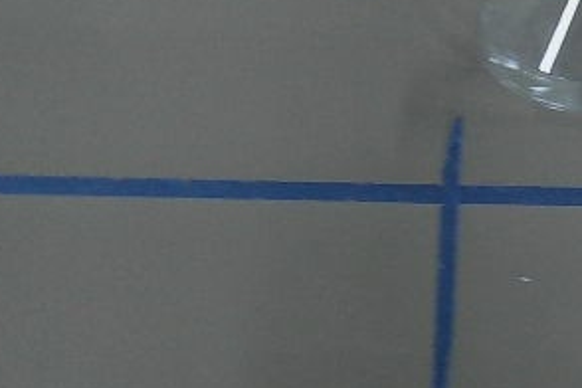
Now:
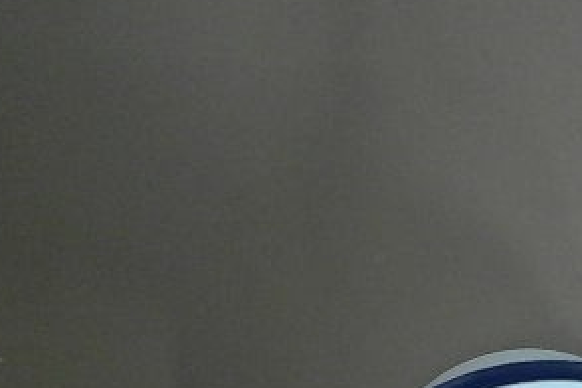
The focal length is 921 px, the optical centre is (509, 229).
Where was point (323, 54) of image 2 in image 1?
out of view
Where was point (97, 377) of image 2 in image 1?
out of view
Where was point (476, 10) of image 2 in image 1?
out of view
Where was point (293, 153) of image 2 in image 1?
out of view
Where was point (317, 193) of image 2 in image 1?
out of view
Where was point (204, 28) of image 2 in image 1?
out of view
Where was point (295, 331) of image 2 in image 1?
out of view
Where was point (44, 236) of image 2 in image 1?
out of view
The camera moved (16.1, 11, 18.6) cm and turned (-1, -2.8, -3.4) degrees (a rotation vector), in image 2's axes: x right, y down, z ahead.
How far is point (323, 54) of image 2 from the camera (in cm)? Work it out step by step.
In image 1: out of view, so can't triangulate
Depth by eye: about 28.4 cm
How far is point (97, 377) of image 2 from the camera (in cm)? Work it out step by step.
In image 1: out of view, so can't triangulate
Depth by eye: about 27.8 cm
